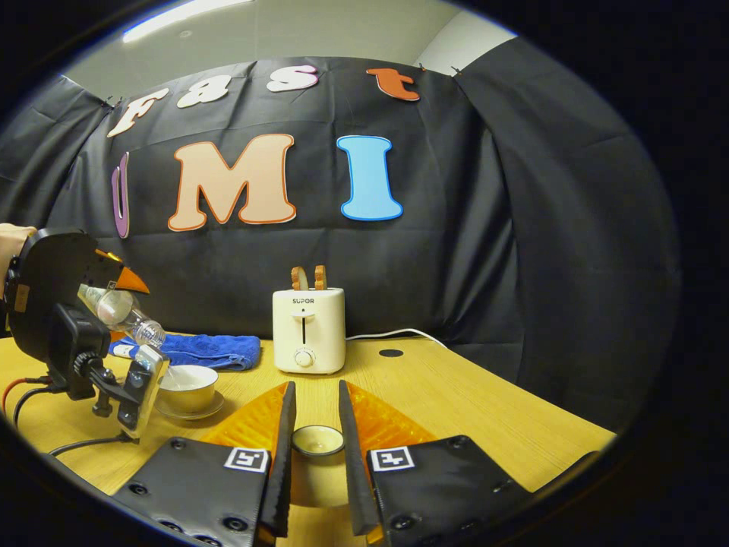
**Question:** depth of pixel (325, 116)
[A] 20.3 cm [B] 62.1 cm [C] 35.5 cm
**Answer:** B

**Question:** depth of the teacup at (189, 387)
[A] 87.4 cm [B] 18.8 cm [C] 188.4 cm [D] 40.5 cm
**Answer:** B

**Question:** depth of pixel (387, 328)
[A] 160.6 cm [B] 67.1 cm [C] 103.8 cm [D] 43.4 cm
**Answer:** B

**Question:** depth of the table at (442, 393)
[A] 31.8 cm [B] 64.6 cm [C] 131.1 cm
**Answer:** A

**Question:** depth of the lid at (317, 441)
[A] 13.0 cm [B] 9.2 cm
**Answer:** B

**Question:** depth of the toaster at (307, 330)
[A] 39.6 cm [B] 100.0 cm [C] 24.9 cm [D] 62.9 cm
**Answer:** A

